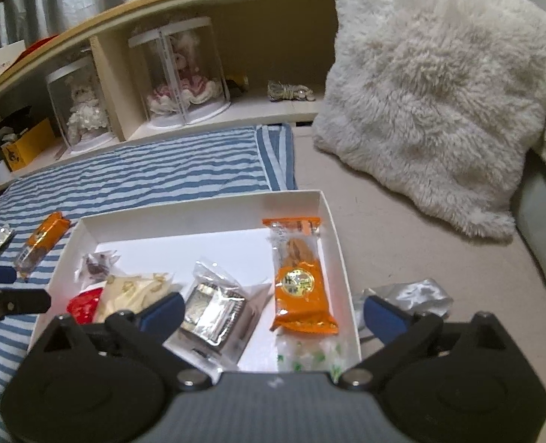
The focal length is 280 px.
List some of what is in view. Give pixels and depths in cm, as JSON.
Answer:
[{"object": "orange packet", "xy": [302, 282], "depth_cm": 24.8}, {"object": "silver wrapper", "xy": [407, 300], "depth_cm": 25.2}]

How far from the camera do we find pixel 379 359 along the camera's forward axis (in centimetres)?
6.2

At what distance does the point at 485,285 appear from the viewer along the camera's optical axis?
0.262 metres

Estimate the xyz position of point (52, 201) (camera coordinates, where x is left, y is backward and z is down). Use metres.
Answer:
(0.428, -0.417, -0.045)

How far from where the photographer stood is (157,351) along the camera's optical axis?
0.065 m

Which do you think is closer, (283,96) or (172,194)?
(172,194)

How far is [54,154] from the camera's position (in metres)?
0.582

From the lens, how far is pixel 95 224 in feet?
1.059

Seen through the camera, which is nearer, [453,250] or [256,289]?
[256,289]

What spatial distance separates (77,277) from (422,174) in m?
0.464

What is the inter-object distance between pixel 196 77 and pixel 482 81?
0.511 meters

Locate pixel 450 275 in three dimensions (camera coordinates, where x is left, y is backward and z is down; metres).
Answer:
(-0.211, -0.279, 0.062)

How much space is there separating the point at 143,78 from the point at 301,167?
0.411 metres

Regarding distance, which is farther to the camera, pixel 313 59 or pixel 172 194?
pixel 313 59

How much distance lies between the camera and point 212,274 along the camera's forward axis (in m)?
0.265

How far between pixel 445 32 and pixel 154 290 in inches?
17.08

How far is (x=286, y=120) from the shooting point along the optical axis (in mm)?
526

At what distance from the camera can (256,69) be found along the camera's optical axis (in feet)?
2.210
